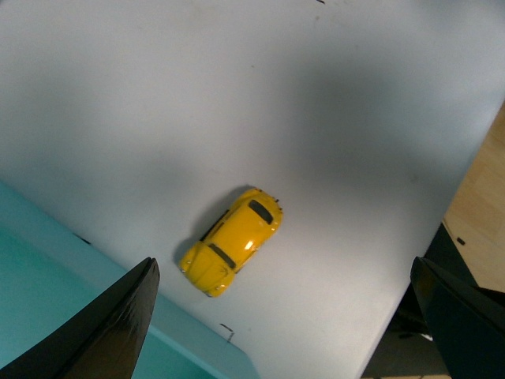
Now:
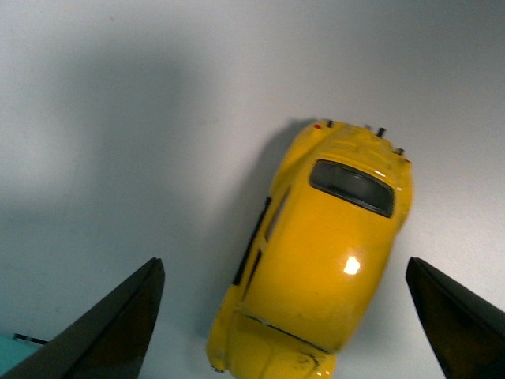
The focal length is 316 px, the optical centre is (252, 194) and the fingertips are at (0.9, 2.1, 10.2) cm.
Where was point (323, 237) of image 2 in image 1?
[247, 224]
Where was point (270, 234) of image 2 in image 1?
[228, 217]
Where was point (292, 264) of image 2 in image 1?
[233, 229]
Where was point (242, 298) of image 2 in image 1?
[209, 238]
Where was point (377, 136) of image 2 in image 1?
[275, 201]
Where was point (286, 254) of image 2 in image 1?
[233, 225]
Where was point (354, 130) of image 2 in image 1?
[268, 196]
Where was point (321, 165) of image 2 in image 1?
[253, 201]
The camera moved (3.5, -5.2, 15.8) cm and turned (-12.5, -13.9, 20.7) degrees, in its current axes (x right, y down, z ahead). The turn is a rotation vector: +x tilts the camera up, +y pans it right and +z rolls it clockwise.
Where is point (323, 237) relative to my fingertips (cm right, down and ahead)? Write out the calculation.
Same point in image 1: (247, 224)
Lens distortion: small
Without the rotation = (247, 224) rotated by (12.5, 13.9, -20.7) degrees = (322, 141)
Parallax in y = 141 − 237 = -96 px
Pixels from centre = 141 − 194 = -53 px
Depth = (focal length × move down − pixels from centre × move ahead) ÷ parallax = (316 × (-5.2) − (-53) × 15.8) ÷ (-96) = (-1643.2 − (-837.4)) ÷ (-96) = -805.8 ÷ (-96) = 8.4 cm
Right of the camera = (x − centre x) × depth ÷ focal length = (323 − 252) × 8.4 ÷ 316 = 1.9 cm
Down from the camera = (y − centre y) × depth ÷ focal length = (237 − 194) × 8.4 ÷ 316 = 1.1 cm
Offset = (right, down, depth) − fingertips = (1.9, 1.1, 8.4) − (0.9, 2.1, 10.2) = (1.0, -1.0, -1.8) cm
Would the fingertips close on that exact spot? maybe
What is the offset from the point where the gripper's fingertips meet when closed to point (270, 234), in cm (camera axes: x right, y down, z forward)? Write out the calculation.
Same point in image 1: (228, 217)
Lens distortion: small
Without the rotation = (228, 217) rotated by (12.5, 13.9, -20.7) degrees = (301, 142)
Parallax in y = 142 − 234 = -92 px
Pixels from centre = 142 − 194 = -52 px
Depth = (focal length × move down − pixels from centre × move ahead) ÷ parallax = (316 × (-5.2) − (-52) × 15.8) ÷ (-92) = (-1643.2 − (-821.6)) ÷ (-92) = -821.6 ÷ (-92) = 8.9 cm
Right of the camera = (x − centre x) × depth ÷ focal length = (270 − 252) × 8.9 ÷ 316 = 0.5 cm
Down from the camera = (y − centre y) × depth ÷ focal length = (234 − 194) × 8.9 ÷ 316 = 1.1 cm
Offset = (right, down, depth) − fingertips = (0.5, 1.1, 8.9) − (0.9, 2.1, 10.2) = (-0.4, -1.0, -1.3) cm
Would the fingertips close on that exact spot? maybe
